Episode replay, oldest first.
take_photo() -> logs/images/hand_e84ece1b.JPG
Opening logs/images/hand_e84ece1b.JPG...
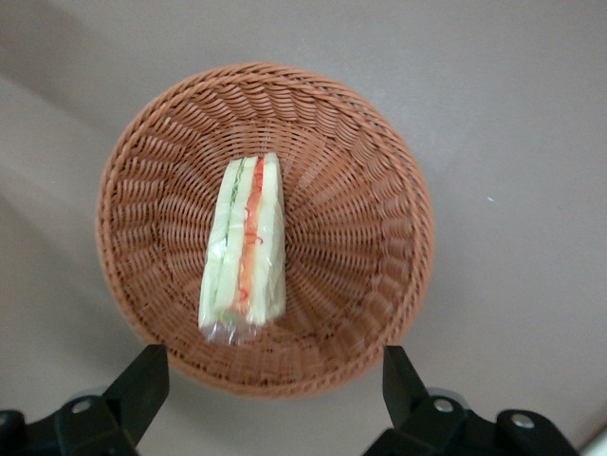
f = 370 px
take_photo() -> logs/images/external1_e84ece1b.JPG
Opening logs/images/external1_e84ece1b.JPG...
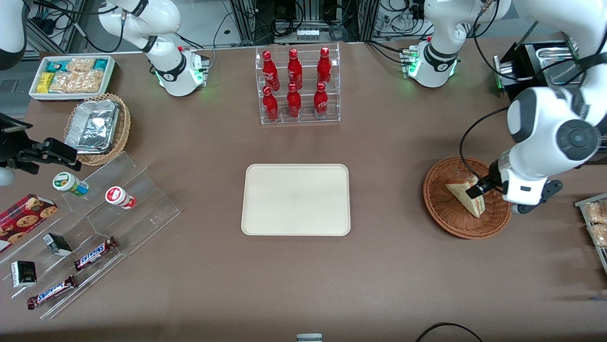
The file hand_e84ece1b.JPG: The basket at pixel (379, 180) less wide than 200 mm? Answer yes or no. No
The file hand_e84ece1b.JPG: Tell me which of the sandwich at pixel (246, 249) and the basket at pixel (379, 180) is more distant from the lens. The basket
